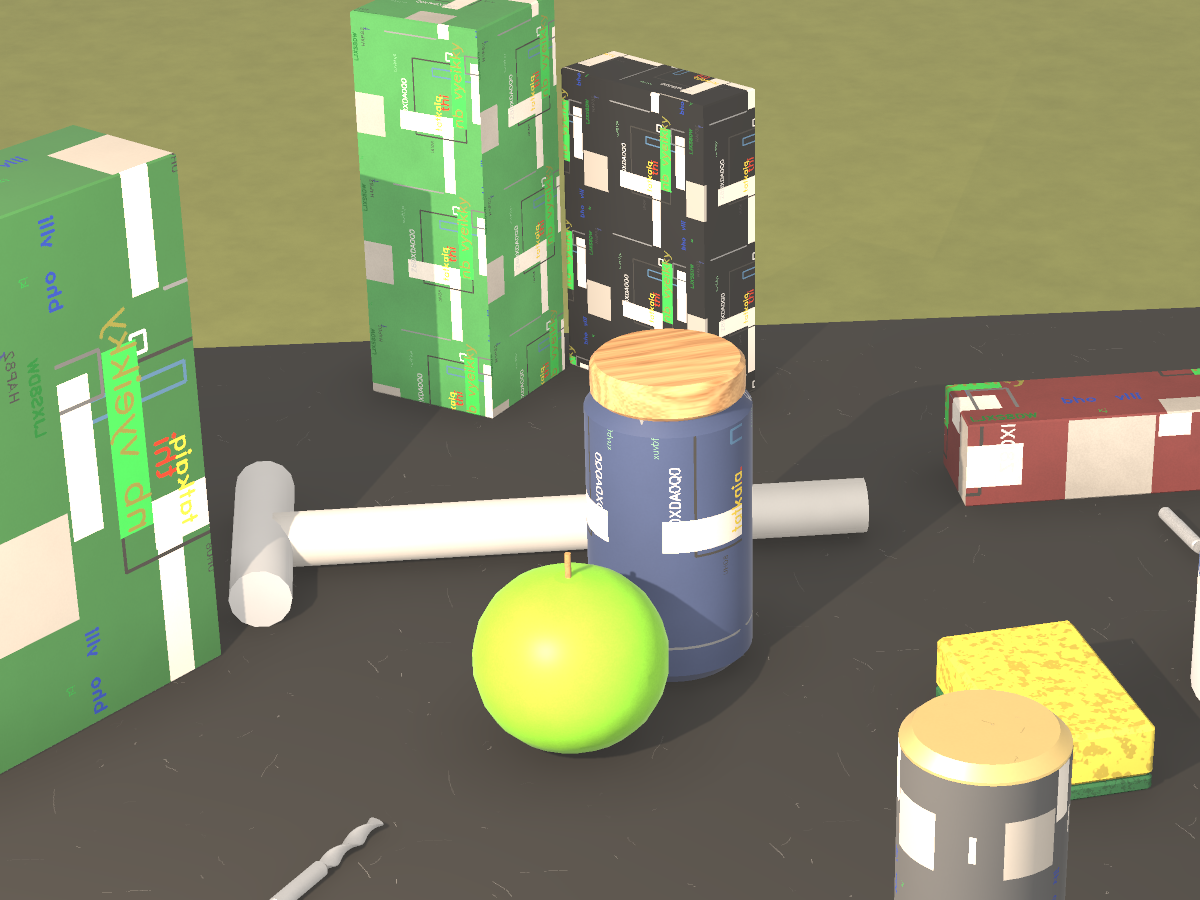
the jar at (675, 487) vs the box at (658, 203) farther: The box
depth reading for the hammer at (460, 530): 126 cm
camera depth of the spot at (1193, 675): 115 cm
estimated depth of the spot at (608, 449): 113 cm
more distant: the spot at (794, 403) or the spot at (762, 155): The spot at (762, 155)
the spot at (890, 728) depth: 113 cm
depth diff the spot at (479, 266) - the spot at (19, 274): 32 cm
